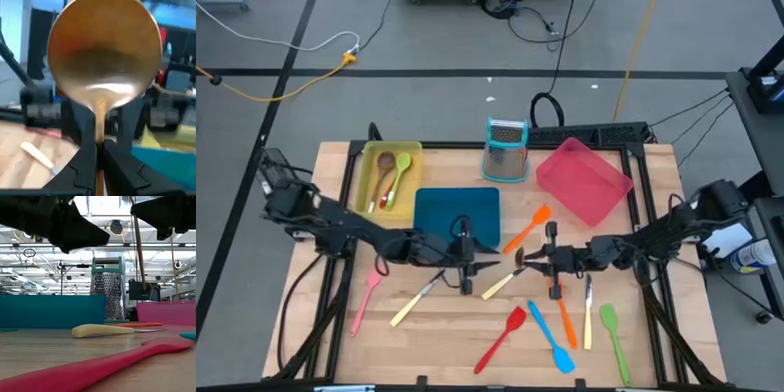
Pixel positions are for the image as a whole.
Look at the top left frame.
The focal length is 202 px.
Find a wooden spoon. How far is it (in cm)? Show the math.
Location: (103, 50)
Opposite edges: (51, 32), (140, 93)
Apparent size = √((140 − 51)² + (93 − 32)²) = 108 px
Physical size ≈ 5.9 cm
Depth = focal length × physical size ÷ apparent size = 202 × 5.9 ÷ 108 = 11.0 cm
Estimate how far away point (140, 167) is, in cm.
7.2
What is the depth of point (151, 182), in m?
0.062
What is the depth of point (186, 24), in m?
4.494
